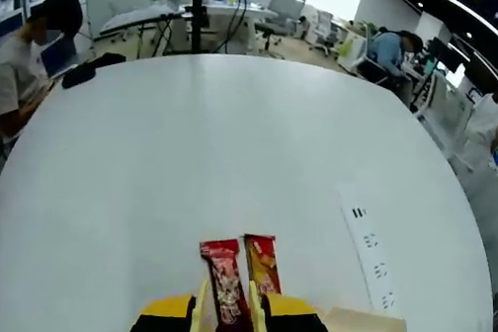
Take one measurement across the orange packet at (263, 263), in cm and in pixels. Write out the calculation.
True size ≈ 2.6 cm
Edge pixels: (248, 265), (276, 262)
Apparent size = √((276 - 248)² + (265 - 262)²) = 28 px
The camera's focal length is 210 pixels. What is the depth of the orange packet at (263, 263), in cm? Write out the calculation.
Depth = focal length × true size / apparent size = 210 × 2.6 / 28 = 19.5 cm
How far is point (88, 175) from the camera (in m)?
0.23
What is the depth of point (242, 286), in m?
0.18
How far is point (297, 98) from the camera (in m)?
0.38
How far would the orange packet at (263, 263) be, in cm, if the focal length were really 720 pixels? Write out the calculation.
Depth = focal length × true size / apparent size = 720 × 2.6 / 28 = 66.9 cm
